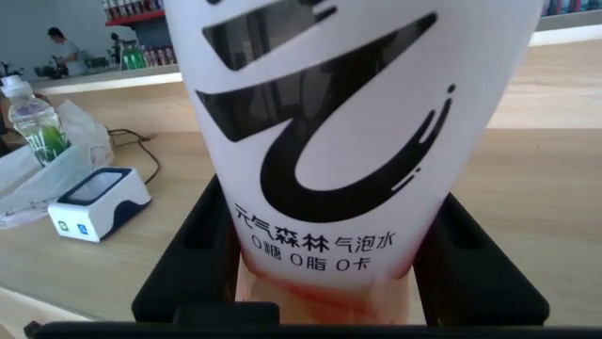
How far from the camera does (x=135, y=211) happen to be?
493 millimetres

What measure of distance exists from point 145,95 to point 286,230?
895mm

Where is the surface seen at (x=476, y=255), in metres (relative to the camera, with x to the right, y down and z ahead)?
(0.045, 0.021, 0.078)

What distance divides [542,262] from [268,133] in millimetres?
364

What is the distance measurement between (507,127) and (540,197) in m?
0.21

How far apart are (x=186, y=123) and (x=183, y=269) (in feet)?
2.71

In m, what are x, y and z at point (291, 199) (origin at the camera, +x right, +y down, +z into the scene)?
(-0.002, 0.006, 0.064)

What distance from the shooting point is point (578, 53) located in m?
0.46

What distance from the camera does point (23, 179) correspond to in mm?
665

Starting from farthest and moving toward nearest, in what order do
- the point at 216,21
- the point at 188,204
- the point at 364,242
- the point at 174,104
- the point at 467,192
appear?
the point at 174,104 → the point at 188,204 → the point at 467,192 → the point at 364,242 → the point at 216,21

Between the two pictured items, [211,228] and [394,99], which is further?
[211,228]

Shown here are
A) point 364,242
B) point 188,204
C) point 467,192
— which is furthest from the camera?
point 188,204

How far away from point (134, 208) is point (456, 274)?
0.52m

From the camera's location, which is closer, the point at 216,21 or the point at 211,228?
the point at 216,21

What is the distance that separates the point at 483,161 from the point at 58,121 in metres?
0.77

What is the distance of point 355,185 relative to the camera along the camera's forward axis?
0.06m

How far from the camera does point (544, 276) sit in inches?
11.52

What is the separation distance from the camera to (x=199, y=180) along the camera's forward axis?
0.57 meters

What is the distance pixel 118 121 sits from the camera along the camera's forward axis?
36.65 inches

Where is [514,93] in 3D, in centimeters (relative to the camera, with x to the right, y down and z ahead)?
(36.3, -13.5, 52.0)

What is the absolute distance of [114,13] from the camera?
2289 mm

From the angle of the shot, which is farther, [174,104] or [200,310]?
[174,104]

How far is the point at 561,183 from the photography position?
0.41 m
